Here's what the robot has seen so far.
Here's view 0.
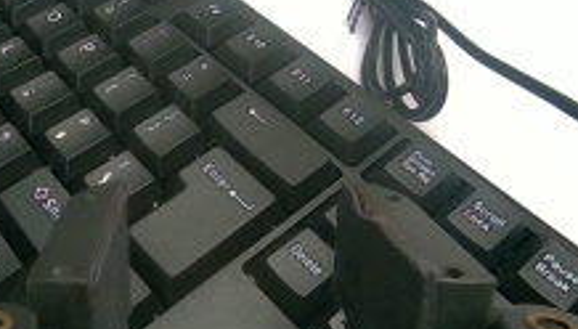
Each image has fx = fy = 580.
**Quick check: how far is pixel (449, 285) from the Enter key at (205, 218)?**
Around 2.9 inches

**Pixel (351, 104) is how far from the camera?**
Around 6.4 inches

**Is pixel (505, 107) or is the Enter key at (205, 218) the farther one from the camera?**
Pixel (505, 107)

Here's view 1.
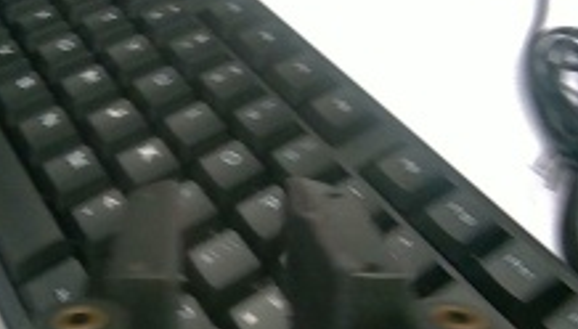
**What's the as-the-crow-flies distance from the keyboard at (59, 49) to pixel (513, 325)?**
Around 6.2 inches

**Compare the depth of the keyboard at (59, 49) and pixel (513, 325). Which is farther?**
The keyboard at (59, 49)

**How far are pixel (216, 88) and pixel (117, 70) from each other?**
Around 1.3 inches

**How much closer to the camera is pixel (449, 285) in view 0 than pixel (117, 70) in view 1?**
4.4 inches

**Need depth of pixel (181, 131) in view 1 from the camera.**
Around 6.6 inches

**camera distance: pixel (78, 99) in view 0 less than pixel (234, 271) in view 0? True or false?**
False

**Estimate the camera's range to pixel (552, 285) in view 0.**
Around 5.4 inches

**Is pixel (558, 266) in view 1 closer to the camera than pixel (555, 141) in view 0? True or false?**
True

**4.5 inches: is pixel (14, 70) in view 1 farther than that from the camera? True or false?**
True

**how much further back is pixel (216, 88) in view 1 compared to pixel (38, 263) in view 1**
Around 1.7 inches

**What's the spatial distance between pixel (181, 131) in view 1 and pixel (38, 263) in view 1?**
Around 2.2 inches

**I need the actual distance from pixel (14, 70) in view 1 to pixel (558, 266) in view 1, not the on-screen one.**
Around 6.6 inches

